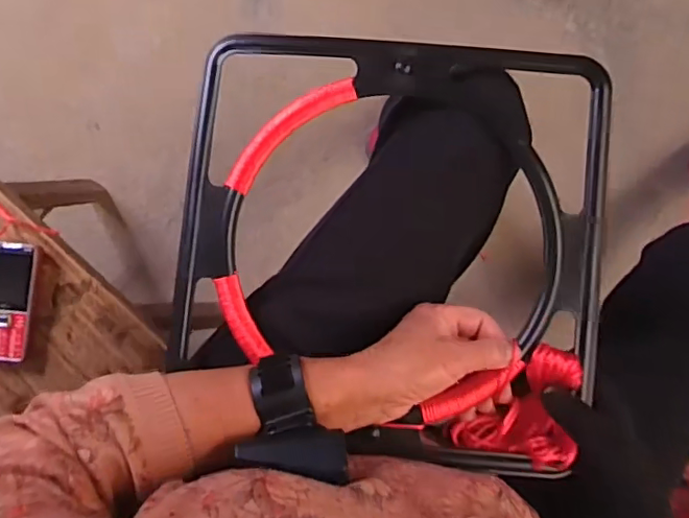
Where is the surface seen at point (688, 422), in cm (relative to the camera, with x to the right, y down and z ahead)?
(42.1, 20.0, 72.2)

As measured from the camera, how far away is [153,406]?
0.374 m

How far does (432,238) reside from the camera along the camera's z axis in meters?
0.488

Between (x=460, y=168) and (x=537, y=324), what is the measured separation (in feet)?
0.446

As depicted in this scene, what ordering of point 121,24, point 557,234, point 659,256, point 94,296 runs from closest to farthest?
1. point 557,234
2. point 94,296
3. point 659,256
4. point 121,24

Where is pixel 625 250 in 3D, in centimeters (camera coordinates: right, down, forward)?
(47.1, -1.5, 98.7)

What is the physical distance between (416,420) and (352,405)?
7.1 centimetres

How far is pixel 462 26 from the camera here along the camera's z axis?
102.7cm

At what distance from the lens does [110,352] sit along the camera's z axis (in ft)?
2.103

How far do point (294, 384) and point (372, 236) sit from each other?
150mm

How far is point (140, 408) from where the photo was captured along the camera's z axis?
0.371 meters

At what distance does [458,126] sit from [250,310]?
0.220 m

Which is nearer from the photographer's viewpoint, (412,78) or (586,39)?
(412,78)

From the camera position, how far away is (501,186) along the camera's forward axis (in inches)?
18.80

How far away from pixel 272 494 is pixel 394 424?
0.143m

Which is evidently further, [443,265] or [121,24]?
[121,24]

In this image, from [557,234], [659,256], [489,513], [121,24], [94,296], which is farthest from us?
[121,24]

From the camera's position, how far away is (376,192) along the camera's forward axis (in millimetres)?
478

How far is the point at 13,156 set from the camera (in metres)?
0.913

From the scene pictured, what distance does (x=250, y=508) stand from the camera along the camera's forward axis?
0.311m

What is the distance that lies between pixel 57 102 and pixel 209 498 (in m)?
0.837

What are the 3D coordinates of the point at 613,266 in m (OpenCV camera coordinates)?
(0.460, 0.013, 1.010)

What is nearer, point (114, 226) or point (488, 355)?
point (488, 355)
